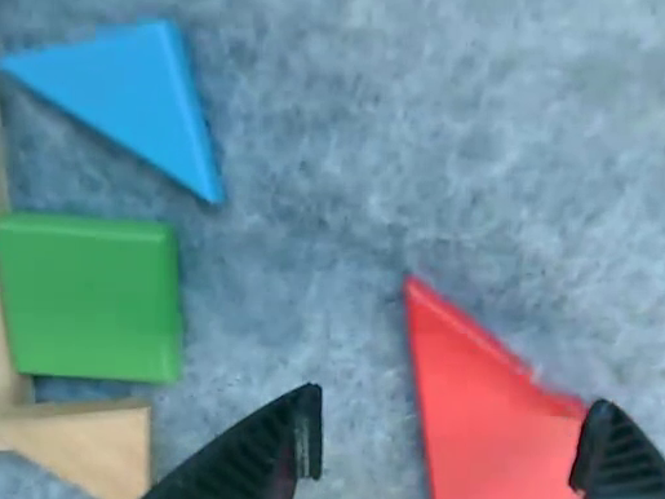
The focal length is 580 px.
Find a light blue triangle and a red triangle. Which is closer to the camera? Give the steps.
Light blue triangle: at (124, 93), depth ≈ 11.3 cm
Red triangle: at (486, 436), depth ≈ 14.2 cm
Depths: 11.3 < 14.2
Answer: light blue triangle
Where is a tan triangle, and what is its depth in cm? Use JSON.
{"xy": [80, 447], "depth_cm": 13.9}
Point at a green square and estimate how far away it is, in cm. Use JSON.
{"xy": [88, 294], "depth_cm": 12.7}
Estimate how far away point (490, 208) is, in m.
0.125
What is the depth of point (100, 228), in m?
0.124
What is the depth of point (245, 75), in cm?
11.7
